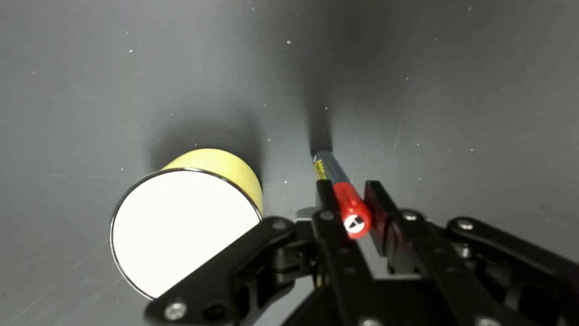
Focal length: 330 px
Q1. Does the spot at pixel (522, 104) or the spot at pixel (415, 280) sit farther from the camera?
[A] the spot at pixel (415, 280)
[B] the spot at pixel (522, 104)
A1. B

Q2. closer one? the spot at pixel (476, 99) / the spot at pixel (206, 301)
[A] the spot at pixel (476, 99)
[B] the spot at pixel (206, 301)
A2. B

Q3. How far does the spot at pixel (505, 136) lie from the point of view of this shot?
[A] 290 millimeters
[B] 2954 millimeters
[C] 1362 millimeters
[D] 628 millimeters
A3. A

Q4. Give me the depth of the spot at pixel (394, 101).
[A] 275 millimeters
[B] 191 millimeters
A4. A

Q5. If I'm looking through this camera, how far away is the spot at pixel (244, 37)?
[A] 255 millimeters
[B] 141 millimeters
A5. A

